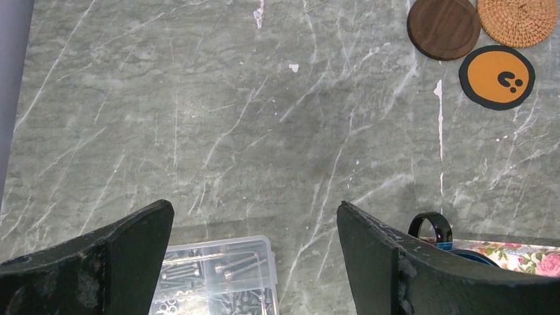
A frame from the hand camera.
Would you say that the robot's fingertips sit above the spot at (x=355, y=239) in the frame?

yes

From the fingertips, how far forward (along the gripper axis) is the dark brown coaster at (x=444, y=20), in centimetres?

29.8 cm

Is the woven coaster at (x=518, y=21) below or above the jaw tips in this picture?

above

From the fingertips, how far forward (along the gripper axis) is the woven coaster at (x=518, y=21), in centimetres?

30.1 cm

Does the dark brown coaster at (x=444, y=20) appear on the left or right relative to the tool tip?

right

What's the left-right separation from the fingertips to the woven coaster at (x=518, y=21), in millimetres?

right: 318 mm

